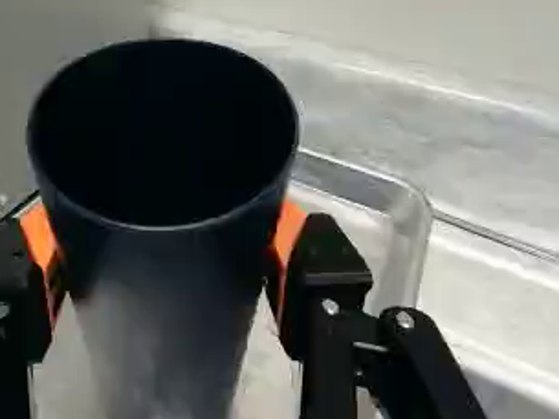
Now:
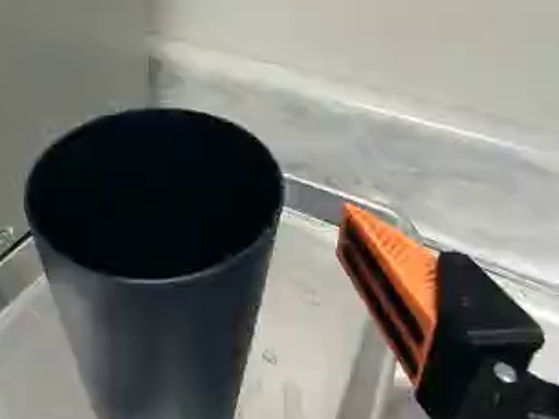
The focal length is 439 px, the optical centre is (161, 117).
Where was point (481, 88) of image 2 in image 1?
[496, 52]
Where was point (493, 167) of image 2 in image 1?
[509, 134]
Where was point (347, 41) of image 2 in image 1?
[355, 5]
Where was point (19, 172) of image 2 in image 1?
[11, 139]
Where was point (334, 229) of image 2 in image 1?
[340, 201]
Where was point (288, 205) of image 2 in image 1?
[293, 178]
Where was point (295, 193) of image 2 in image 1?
[300, 164]
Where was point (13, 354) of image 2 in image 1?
hidden
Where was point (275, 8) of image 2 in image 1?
out of view
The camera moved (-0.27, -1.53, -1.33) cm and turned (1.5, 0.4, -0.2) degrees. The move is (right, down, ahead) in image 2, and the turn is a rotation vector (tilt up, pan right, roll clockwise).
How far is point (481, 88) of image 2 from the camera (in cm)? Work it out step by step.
Same point in image 1: (496, 52)
Lens distortion: small
With the camera's turn undone = (496, 52) rotated by (-1.5, -0.4, 0.2) degrees = (490, 65)
Disparity in y = 65 − 88 = -23 px
Pixels from centre = 65 − 117 = -52 px
Depth = (focal length × move down − pixels from centre × move ahead) ÷ disparity = (439 × (-1.53) − (-52) × (-1.33)) ÷ (-23) = (-671.67 − 69.16) ÷ (-23) = -740.83 ÷ (-23) = 32.2 cm
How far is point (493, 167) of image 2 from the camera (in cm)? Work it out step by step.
Same point in image 1: (509, 134)
Lens distortion: small
With the camera's turn undone = (509, 134) rotated by (-1.5, -0.4, 0.2) degrees = (504, 147)
Disparity in y = 147 − 167 = -20 px
Pixels from centre = 147 − 117 = 30 px
Depth = (focal length × move down − pixels from centre × move ahead) ÷ disparity = (439 × (-1.53) − 30 × (-1.33)) ÷ (-20) = (-671.67 − (-39.9)) ÷ (-20) = -631.77 ÷ (-20) = 31.6 cm
